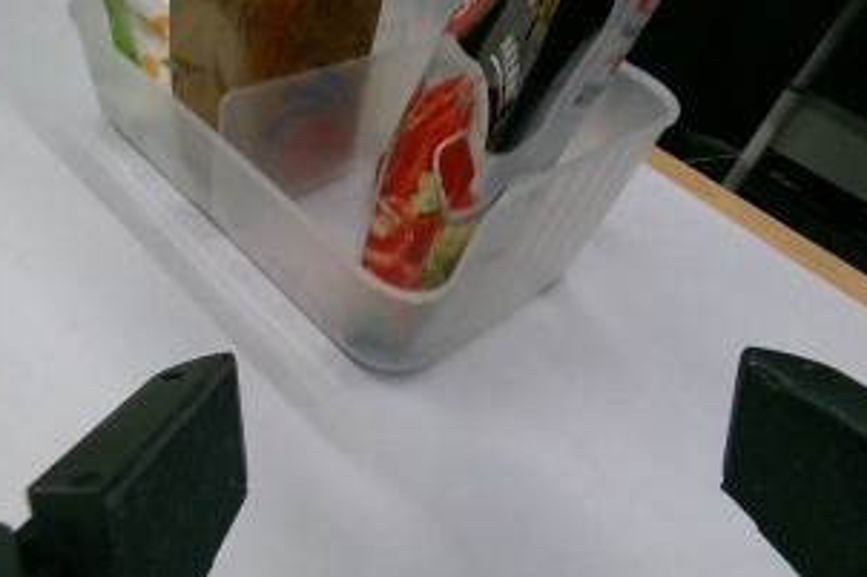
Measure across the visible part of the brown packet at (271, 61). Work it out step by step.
True size ≈ 6.4 cm
Edge pixels: (173, 61), (340, 61)
Size in the image = 340 - 173 = 167 px
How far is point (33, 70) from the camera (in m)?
0.315
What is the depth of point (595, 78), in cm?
16.2
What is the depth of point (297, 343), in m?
0.238
